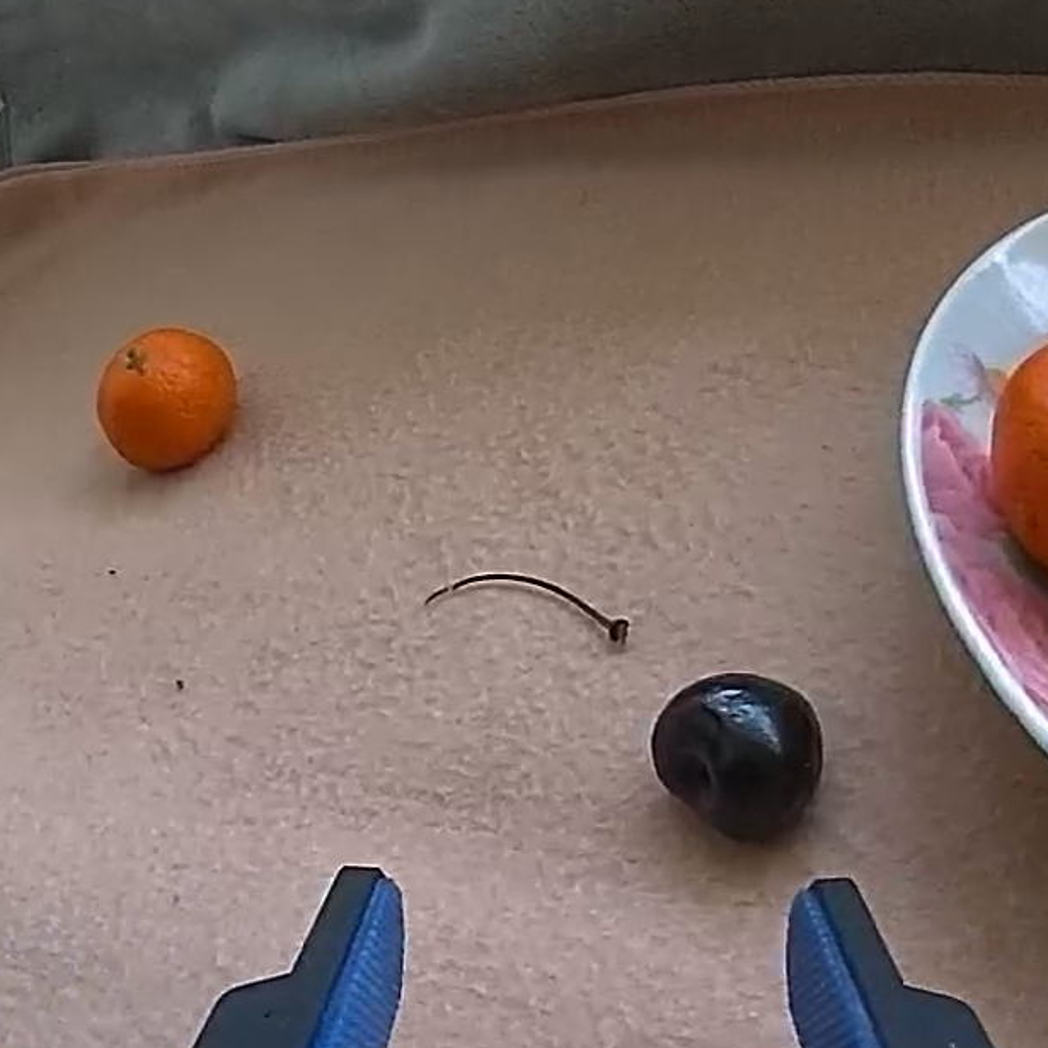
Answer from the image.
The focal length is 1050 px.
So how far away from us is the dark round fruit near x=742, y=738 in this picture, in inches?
Estimated at 5.8 inches.

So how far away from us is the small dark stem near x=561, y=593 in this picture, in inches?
Estimated at 7.7 inches.

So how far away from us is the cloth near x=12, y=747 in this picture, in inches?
Estimated at 8.2 inches.

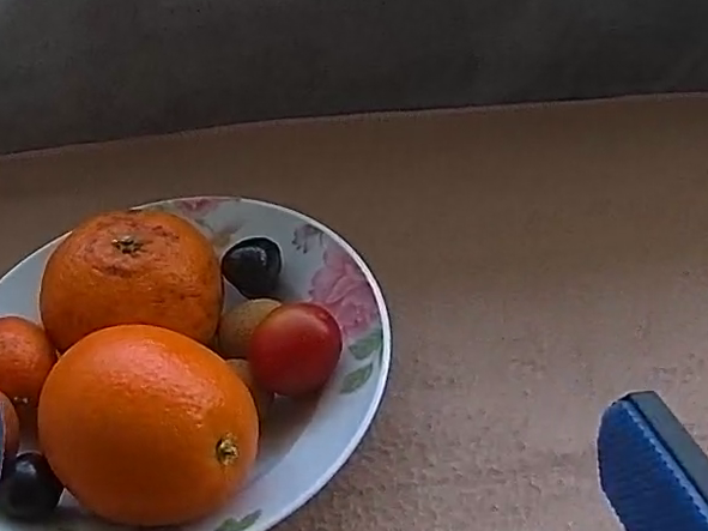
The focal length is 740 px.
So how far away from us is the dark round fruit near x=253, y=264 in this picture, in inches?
Estimated at 11.4 inches.

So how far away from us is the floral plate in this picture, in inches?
Estimated at 9.3 inches.

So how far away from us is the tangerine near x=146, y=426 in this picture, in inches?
Estimated at 7.7 inches.

